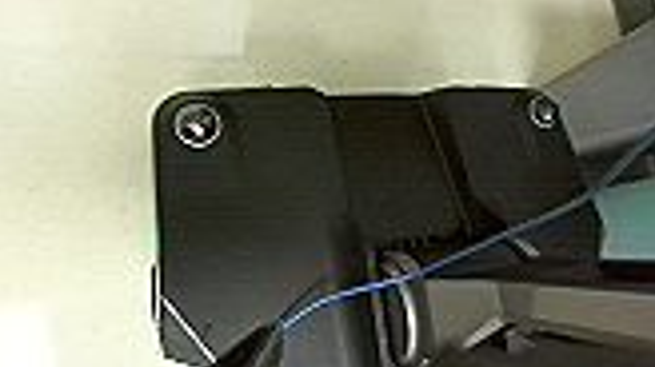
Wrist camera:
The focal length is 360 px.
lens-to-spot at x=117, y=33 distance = 72 centimeters
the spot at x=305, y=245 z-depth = 43 centimeters
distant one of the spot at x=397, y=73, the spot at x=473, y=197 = the spot at x=397, y=73
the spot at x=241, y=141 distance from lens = 45 centimeters
